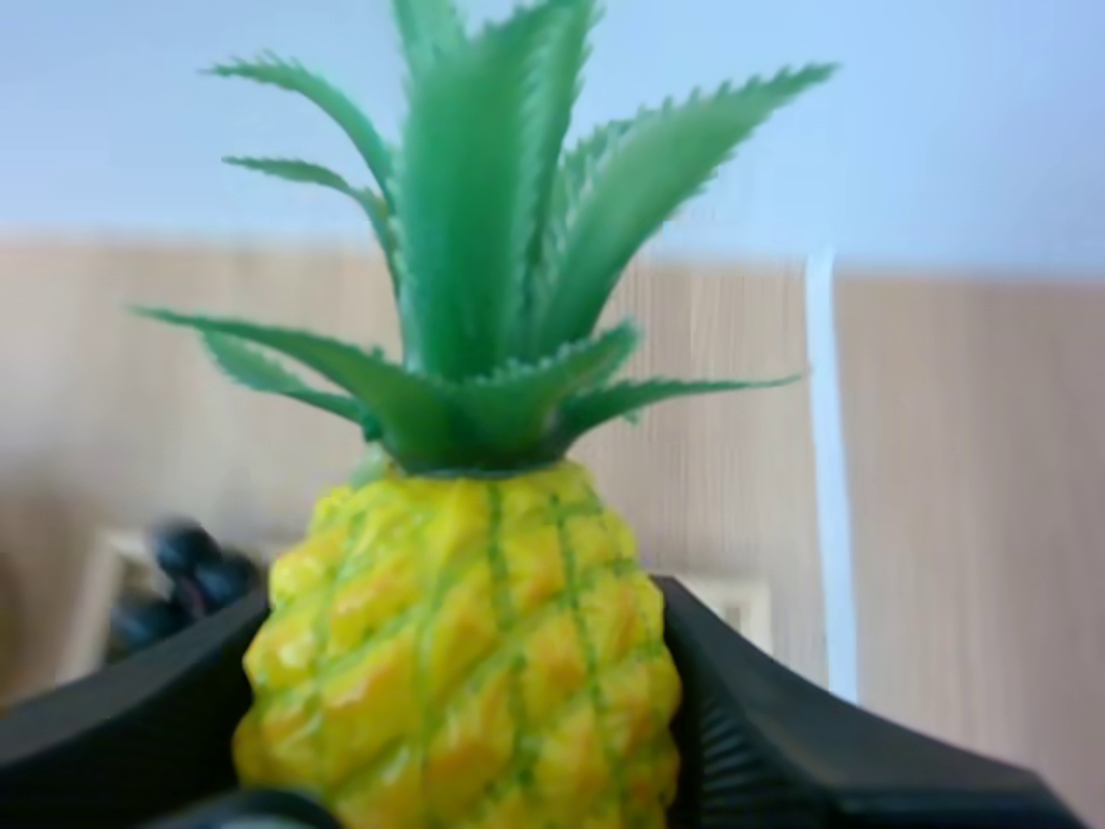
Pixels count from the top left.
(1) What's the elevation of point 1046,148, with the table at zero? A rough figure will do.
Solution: Approximately 0.08 m.
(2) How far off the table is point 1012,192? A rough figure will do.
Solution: Approximately 0.06 m.
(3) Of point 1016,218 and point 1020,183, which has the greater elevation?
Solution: Point 1020,183.
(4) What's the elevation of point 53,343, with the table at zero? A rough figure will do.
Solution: Approximately 0.00 m.
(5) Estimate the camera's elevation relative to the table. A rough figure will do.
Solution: Approximately 0.29 m.
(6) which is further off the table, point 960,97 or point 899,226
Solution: Point 960,97.
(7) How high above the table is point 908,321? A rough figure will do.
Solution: Approximately 0.00 m.
